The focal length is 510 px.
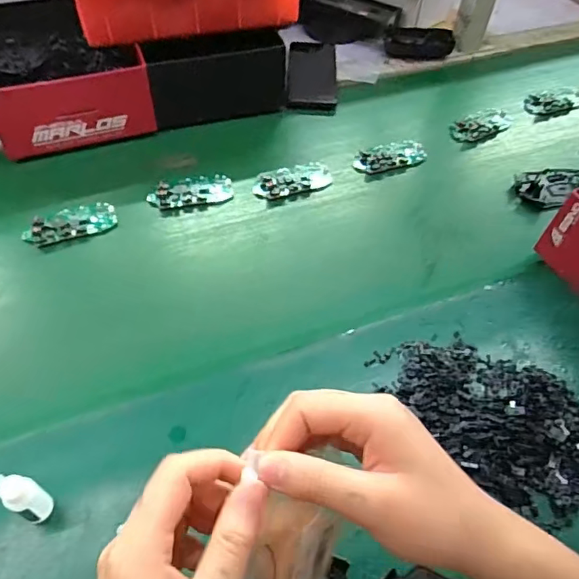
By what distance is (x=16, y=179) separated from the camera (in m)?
0.63

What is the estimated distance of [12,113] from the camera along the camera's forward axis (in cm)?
59.4

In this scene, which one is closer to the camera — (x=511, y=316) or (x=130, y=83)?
(x=511, y=316)

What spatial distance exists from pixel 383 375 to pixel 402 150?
339 mm

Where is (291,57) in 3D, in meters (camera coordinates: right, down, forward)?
(0.004, -0.401, 0.883)

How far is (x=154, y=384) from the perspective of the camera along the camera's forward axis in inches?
18.61

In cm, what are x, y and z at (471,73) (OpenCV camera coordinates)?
(29.1, -34.6, 81.8)

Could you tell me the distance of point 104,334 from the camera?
0.50 meters

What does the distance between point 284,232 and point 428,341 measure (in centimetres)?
20.5

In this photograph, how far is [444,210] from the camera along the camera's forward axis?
0.64 meters

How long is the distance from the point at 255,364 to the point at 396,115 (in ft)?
1.49

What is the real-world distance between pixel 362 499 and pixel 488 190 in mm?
532

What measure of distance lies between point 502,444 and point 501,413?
0.03 meters

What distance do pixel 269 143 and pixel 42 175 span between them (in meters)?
0.29

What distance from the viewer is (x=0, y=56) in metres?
0.68

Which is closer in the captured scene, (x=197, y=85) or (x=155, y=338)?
(x=155, y=338)

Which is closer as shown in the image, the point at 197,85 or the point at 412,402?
the point at 412,402

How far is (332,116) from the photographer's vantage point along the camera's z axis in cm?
73.5

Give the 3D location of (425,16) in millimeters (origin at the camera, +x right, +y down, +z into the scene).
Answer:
(261, -526, 987)

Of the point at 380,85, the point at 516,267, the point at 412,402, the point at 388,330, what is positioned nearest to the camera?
the point at 412,402

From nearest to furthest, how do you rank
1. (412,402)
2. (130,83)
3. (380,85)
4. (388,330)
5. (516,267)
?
(412,402)
(388,330)
(516,267)
(130,83)
(380,85)

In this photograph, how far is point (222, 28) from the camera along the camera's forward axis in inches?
25.89

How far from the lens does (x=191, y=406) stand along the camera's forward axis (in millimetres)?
456
